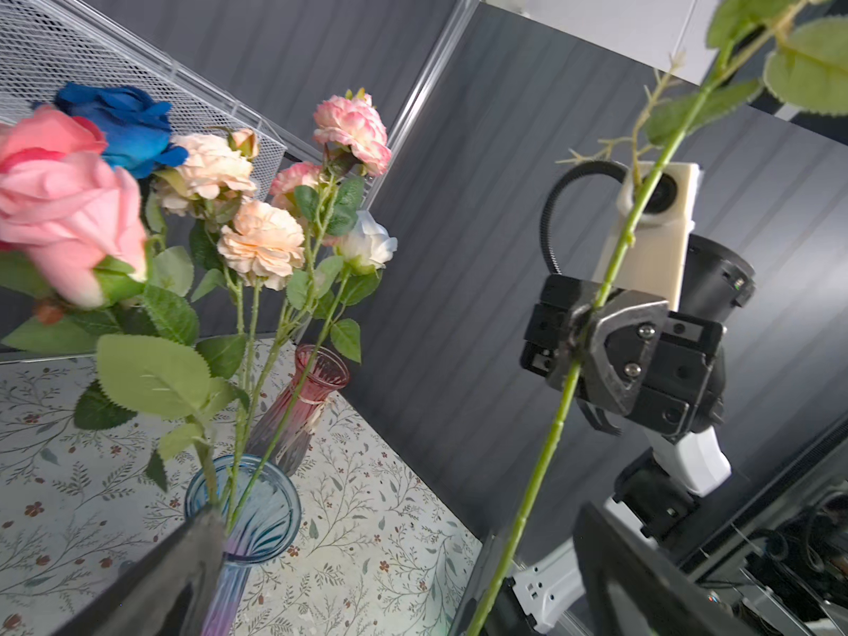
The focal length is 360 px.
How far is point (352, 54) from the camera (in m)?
0.700
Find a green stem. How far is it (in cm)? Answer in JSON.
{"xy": [651, 179], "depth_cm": 17.8}
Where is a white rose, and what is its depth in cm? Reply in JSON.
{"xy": [364, 246], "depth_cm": 37.6}
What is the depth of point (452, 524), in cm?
78.6
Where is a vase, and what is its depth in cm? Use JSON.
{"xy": [266, 528], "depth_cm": 33.6}
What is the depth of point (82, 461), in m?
0.473
